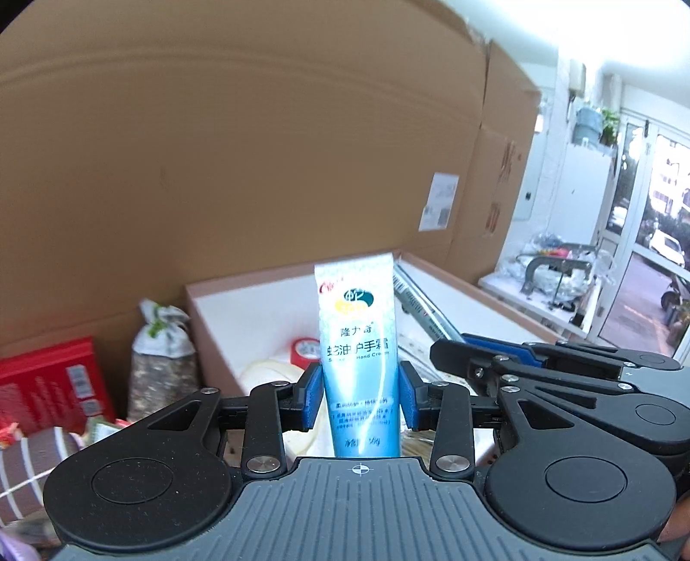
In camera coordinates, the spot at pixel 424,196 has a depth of 17.4 in.
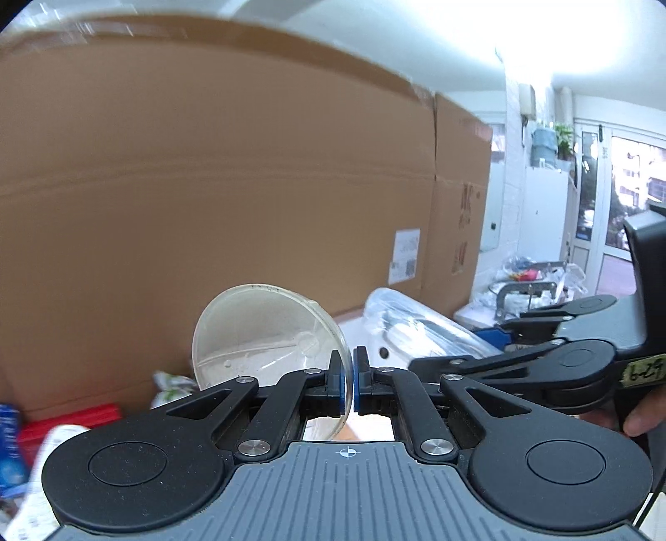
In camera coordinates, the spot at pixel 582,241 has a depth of 70.7 in.
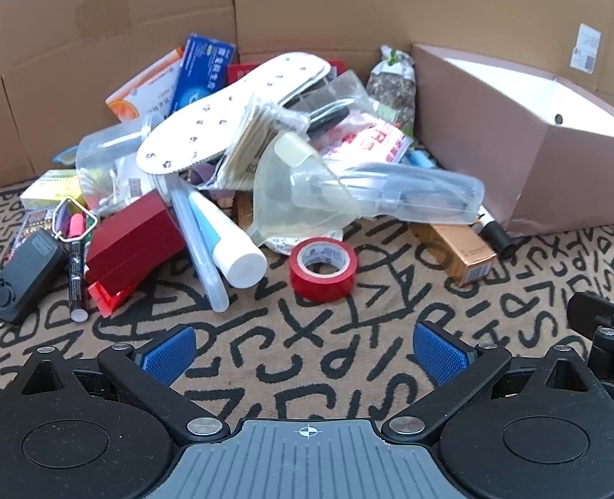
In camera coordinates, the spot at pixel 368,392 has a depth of 7.1 in.
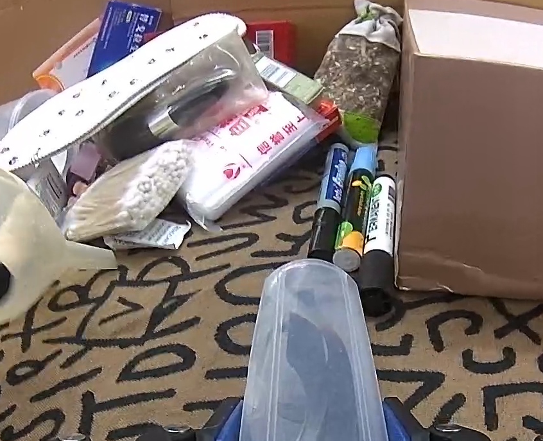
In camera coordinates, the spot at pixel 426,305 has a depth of 8.8 in.
